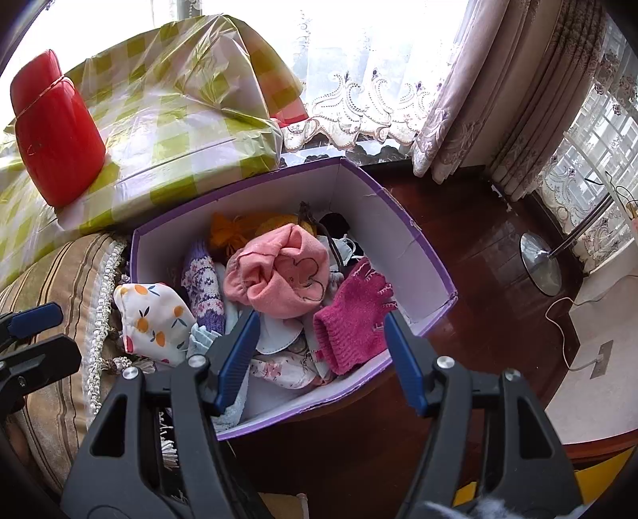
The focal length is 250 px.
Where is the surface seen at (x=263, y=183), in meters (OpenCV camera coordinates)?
(-0.074, -0.083, 0.297)

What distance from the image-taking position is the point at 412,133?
3.522ft

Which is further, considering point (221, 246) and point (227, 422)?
point (221, 246)

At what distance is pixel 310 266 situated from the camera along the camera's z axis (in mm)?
269

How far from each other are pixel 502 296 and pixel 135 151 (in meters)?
1.41

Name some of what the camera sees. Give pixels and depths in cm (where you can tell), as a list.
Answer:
- red container (56,140)
- green-and-white checked plastic cover (168,116): 31.7 cm
- dark wooden floor (479,256): 107.4 cm
- purple-and-white patterned knit (203,288): 24.1 cm
- magenta knitted glove (351,319): 25.9 cm
- pink garment (279,276): 24.4 cm

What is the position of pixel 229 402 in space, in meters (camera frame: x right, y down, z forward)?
(-0.032, 0.053, 0.068)

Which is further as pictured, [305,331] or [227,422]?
[305,331]

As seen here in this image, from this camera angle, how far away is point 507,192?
1206mm

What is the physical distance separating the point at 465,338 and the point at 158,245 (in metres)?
1.06

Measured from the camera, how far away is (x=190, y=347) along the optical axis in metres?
0.20

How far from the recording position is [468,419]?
0.05 m

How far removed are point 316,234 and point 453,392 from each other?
0.923 ft

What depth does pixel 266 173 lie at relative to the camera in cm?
29.0

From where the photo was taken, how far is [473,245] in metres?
1.10

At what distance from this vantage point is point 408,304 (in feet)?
1.05

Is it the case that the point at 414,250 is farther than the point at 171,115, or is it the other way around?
the point at 171,115

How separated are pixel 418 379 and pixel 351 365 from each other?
19.0cm
